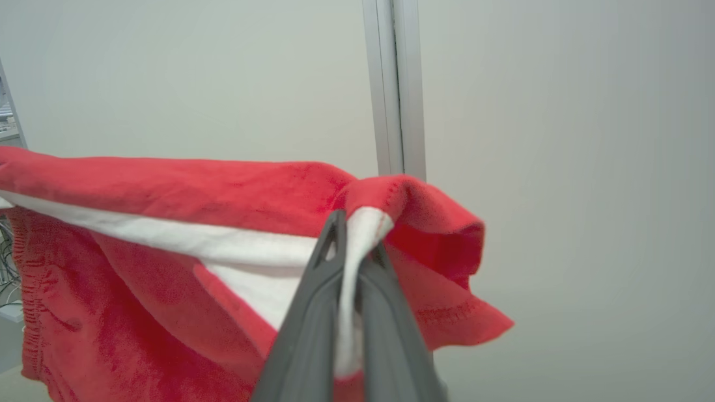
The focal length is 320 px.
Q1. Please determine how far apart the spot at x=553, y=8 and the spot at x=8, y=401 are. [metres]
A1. 0.851 metres

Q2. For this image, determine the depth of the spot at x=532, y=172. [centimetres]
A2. 40.4 centimetres

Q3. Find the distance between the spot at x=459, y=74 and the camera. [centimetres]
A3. 39.9 centimetres

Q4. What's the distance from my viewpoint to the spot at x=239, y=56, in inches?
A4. 19.4 inches

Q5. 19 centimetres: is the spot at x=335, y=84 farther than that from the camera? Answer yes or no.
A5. yes

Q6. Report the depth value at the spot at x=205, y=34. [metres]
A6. 0.501 metres

